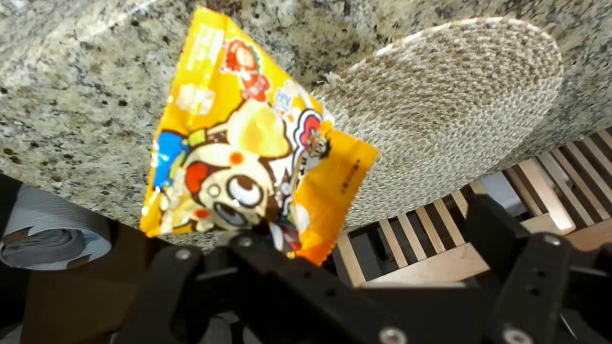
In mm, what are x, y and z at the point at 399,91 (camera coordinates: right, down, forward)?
(90, -80, 345)

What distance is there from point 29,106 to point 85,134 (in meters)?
0.043

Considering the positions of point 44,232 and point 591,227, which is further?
point 44,232

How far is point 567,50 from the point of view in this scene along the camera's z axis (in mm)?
372

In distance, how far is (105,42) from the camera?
0.231 metres

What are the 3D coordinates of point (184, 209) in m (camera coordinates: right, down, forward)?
(-0.047, 0.014, 0.134)

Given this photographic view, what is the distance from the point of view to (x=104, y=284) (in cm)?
168.9

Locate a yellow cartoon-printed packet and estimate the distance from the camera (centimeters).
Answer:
[229, 144], 13.4 centimeters

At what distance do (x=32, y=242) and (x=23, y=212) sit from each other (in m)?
0.153

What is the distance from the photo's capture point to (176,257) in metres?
0.103

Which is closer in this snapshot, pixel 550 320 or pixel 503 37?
pixel 550 320

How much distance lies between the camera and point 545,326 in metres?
0.072

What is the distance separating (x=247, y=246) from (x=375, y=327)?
53mm

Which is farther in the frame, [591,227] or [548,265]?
[591,227]

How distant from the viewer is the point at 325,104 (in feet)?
1.087

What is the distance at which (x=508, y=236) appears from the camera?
5.02 inches

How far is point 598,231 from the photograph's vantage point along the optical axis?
961 mm
